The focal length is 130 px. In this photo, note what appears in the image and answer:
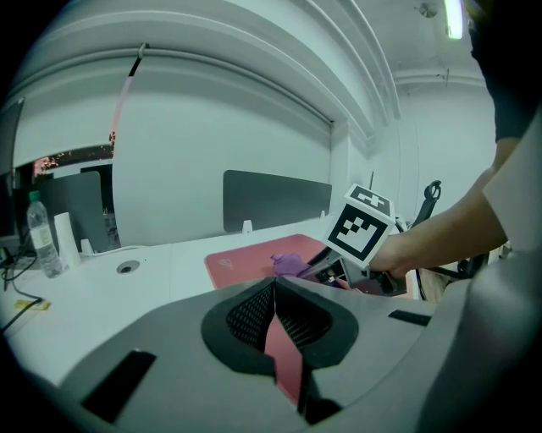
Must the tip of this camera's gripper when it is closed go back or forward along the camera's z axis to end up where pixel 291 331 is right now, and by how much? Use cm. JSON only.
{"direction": "back", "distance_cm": 3.1}

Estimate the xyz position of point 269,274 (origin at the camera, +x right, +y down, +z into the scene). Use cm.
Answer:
(-0.6, 13.4, 27.6)

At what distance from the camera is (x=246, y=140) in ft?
2.31

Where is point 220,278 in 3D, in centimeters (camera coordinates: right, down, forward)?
(-11.0, 13.5, 24.6)

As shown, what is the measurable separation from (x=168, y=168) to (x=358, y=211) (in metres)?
0.73

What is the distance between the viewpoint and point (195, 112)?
493 mm

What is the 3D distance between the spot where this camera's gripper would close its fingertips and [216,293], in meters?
0.06

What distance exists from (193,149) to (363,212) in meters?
0.73

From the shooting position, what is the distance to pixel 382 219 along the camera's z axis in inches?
4.21

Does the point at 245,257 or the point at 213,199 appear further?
the point at 213,199

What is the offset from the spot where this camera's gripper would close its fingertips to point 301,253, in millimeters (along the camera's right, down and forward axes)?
(81, 64, 272)

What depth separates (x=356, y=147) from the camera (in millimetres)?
1351

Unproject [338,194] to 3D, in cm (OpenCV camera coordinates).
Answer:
(72.4, -22.8, 130.0)

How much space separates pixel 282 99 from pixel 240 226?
1011 mm

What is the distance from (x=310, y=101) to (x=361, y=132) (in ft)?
3.57

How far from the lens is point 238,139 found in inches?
26.53

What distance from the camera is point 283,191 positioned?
1.987ft

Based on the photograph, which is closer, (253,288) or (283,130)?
(253,288)

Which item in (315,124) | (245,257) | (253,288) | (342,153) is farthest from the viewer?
(342,153)

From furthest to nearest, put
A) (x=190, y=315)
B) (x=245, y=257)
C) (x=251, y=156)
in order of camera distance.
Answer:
(x=251, y=156), (x=245, y=257), (x=190, y=315)

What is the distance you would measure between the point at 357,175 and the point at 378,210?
178.2 centimetres

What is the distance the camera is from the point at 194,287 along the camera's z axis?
21.0 centimetres

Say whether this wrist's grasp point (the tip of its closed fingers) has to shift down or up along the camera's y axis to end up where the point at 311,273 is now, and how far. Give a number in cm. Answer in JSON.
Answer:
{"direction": "down", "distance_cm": 4.3}

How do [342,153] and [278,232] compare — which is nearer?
[278,232]

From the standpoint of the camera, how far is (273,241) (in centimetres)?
46.1

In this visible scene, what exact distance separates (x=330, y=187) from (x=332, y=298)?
96.0cm

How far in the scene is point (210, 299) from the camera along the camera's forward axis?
0.07 m
